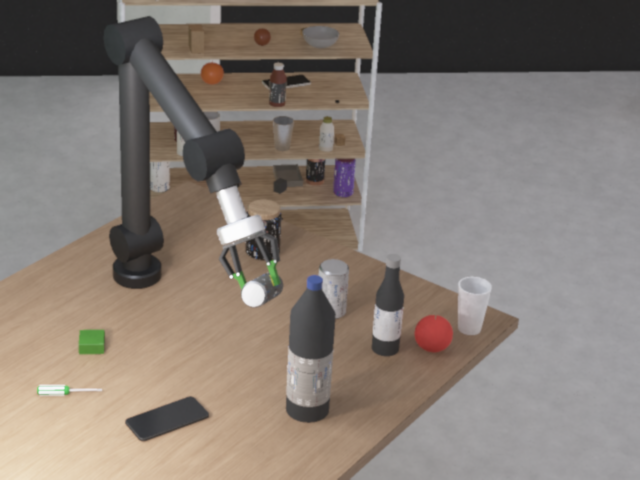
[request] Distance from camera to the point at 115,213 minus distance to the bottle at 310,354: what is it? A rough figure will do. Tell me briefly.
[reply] That's about 7 feet.
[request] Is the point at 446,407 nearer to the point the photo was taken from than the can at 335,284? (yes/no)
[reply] no
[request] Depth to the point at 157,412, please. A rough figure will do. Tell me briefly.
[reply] Somewhere near 9 feet.
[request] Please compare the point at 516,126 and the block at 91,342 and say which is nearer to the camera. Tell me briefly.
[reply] Pretty sure it's the block at 91,342.
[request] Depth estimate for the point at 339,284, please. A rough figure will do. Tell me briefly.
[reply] 10 feet.
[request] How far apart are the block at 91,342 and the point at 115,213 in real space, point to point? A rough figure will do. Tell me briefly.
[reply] They're about 7 feet apart.
